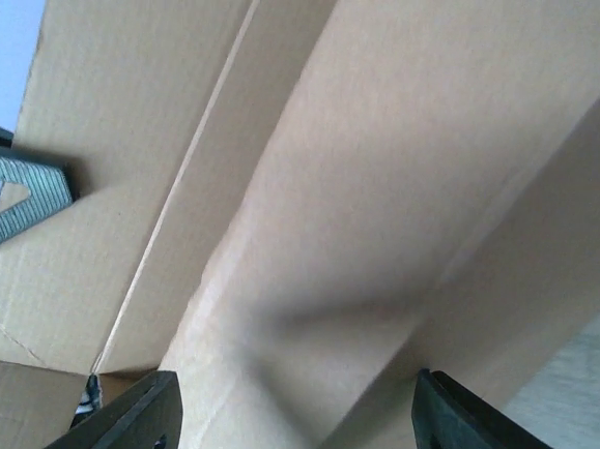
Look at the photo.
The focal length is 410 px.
<question>The box @ (x=395, y=190), relative to the gripper: left side or right side?</question>
<answer>Confirmed: right.</answer>
<question>up/down in my cam frame to face the box @ (x=395, y=190)</question>
<answer>Needs to go up.</answer>
<question>depth from camera for the box @ (x=395, y=190)</question>
<answer>Around 9.2 cm.</answer>
